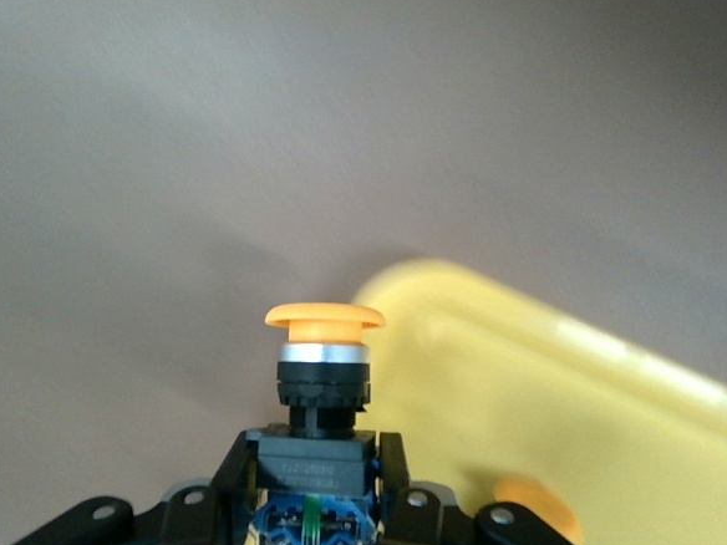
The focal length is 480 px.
How far is pixel [557, 13] from where the picture was taken? Report lengths in centimeters. A rough figure will do. Answer: 22 cm
Check whether pixel [331, 97] lies at a greater depth than the yellow-capped button at [321, 395]. Write 1 for yes and 0 for no. Answer: 1
Guess how far pixel [550, 179] is from the lens. Report lengths in centimeters. A rough figure will do. Answer: 23 cm
Can you tell how far pixel [600, 416] is from the camera? Report lengths in centimeters. A rough figure will do. Answer: 24 cm
Find the depth of pixel [437, 193]. Report lengths in centimeters. A rough figure will do. Answer: 23 cm
If I'm looking through this camera, how far away is pixel [264, 51]? Report lengths in centimeters. A rough figure will do. Answer: 22 cm
the depth at pixel [642, 205]? Report lengths in centimeters. A rough figure will do. Answer: 23 cm
